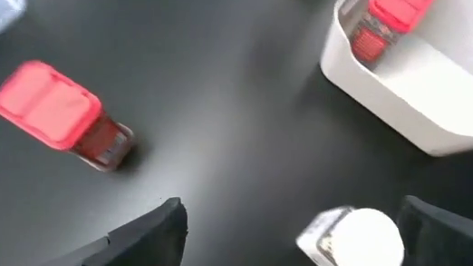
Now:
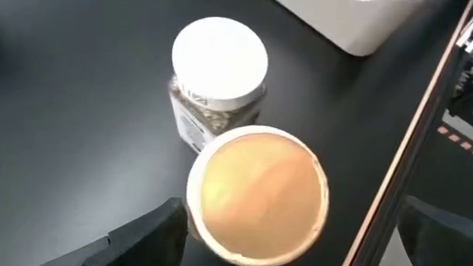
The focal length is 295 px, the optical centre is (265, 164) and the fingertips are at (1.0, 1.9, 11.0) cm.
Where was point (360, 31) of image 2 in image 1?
[442, 146]
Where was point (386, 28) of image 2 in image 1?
[462, 149]
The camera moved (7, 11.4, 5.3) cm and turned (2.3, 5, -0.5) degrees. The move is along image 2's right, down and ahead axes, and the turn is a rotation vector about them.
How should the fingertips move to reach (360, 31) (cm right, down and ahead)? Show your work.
Same point in image 1: (442, 146)
Lens distortion: small
Without the rotation = (442, 146) rotated by (-2.3, -5, 0.5) degrees = (409, 160)
Parallax in y = 160 - 31 = 129 px
Pixels from centre = 160 - 164 = -4 px
Depth = (focal length × move down - pixels from centre × move ahead) / parallax = (295 × 11.4 - (-4) × 5.3) / 129 = (3363 - (-21.2)) / 129 = 3384.2 / 129 = 26.2 cm
Right of the camera = (x - centre x) × depth / focal length = (360 - 265) × 26.2 / 295 = 8.4 cm
Down from the camera = (y - centre y) × depth / focal length = (31 - 164) × 26.2 / 295 = -11.8 cm
From the fingertips = (right, down, depth) - fingertips = (8.4, -11.8, 26.2) - (1.0, 1.9, 11.0) = (7.4, -13.7, 15.2) cm
Is that point where the fingertips would close? no
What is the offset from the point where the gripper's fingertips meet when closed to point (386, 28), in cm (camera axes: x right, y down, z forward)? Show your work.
Same point in image 1: (462, 149)
Lens distortion: small
Without the rotation = (462, 149) rotated by (-2.3, -5, 0.5) degrees = (427, 163)
Parallax in y = 163 - 28 = 135 px
Pixels from centre = 163 - 164 = -1 px
Depth = (focal length × move down - pixels from centre × move ahead) / parallax = (295 × 11.4 - (-1) × 5.3) / 135 = (3363 - (-5.3)) / 135 = 3368.3 / 135 = 25.0 cm
Right of the camera ≈ 10.4 cm
Down from the camera ≈ -11.6 cm
From the fingertips = (right, down, depth) - fingertips = (10.4, -11.6, 25.0) - (1.0, 1.9, 11.0) = (9.4, -13.5, 14.0) cm
Is that point where the fingertips would close? no
